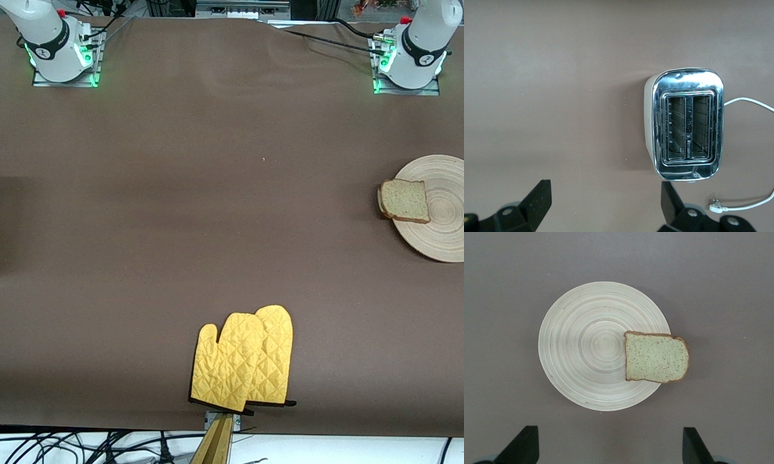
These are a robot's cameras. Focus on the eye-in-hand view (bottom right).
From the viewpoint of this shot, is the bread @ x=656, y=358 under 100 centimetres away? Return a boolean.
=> true
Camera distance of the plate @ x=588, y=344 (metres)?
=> The range from the camera to the plate @ x=588, y=344 is 0.570 metres.
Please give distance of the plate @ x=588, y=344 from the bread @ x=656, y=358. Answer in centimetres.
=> The actual distance between the plate @ x=588, y=344 and the bread @ x=656, y=358 is close to 16.0 centimetres.
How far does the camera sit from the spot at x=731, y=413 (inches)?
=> From the viewpoint of this photo, the spot at x=731, y=413 is 24.4 inches away.
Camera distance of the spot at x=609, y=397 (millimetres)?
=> In camera coordinates, the spot at x=609, y=397 has a depth of 586 millimetres.
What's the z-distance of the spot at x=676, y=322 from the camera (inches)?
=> The spot at x=676, y=322 lies at roughly 22.1 inches from the camera.
